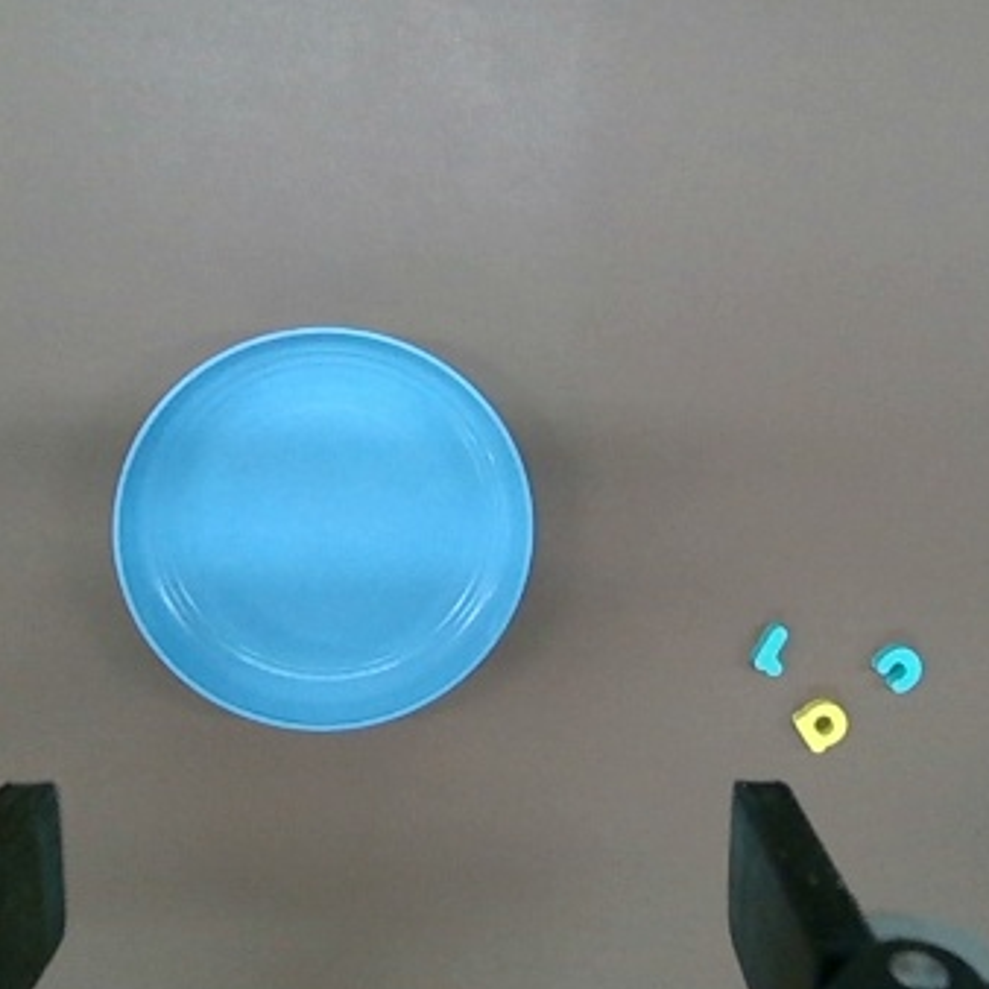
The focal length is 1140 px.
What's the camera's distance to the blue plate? 56 cm
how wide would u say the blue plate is 20 cm
